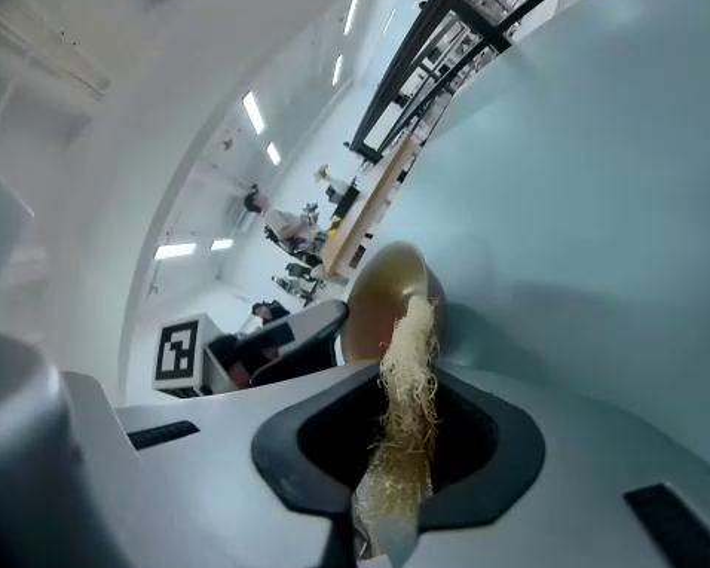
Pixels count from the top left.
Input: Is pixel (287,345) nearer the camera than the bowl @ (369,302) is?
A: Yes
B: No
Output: A
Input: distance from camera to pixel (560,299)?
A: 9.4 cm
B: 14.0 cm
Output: A
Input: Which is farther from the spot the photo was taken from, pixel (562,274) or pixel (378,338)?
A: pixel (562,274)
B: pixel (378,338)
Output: B
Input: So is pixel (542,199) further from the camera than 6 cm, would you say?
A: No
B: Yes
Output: B
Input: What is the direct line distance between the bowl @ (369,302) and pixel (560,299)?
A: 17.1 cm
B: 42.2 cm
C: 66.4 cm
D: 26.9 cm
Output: A
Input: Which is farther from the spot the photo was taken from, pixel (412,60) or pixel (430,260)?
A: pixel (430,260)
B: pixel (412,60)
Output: B
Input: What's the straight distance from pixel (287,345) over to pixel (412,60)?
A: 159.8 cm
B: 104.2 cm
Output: B
